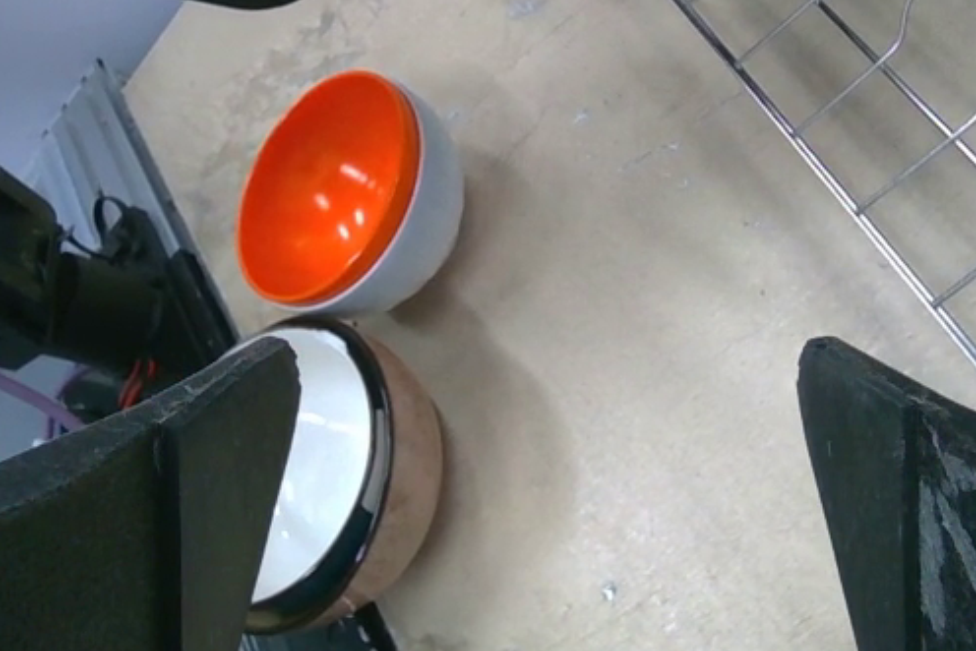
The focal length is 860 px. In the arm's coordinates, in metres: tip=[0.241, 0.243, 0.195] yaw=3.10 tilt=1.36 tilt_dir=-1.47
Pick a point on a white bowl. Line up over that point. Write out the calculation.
White bowl: at (427, 231)
Going straight down, the gripper lands at: (854, 495)
Offset right in the picture ~ -0.150 m
Offset up in the picture ~ 0.119 m
Picture right, in the arm's axes = (cos(yaw), sin(yaw)) = (cos(3.10), sin(3.10)) = (-0.999, 0.042)
Picture up, in the arm's axes = (-sin(yaw), cos(yaw)) = (-0.042, -0.999)
Move = offset right * picture right + offset up * picture up = -0.150 * (-0.999, 0.042) + 0.119 * (-0.042, -0.999) = (0.145, -0.125) m
New position = tip + move = (0.241, 0.243) + (0.145, -0.125) = (0.386, 0.118) m
Distance to move = sqrt(0.145**2 + (-0.125)**2) = 0.191 m
Already lined up (within 0.02 m)? 0.191 >= 0.02, so no
